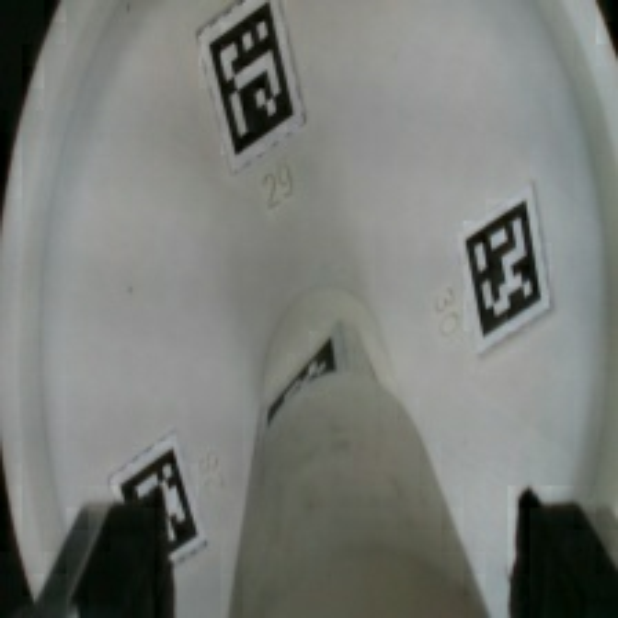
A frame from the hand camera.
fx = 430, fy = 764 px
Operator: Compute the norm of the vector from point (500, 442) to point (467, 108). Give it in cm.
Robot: 6.6 cm
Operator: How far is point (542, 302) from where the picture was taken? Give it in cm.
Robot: 14.7 cm
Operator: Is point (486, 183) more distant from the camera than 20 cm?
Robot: nope
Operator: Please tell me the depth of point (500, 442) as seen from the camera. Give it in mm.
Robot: 152 mm
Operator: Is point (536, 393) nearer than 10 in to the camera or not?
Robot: yep
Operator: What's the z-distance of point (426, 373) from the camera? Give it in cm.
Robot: 14.9 cm
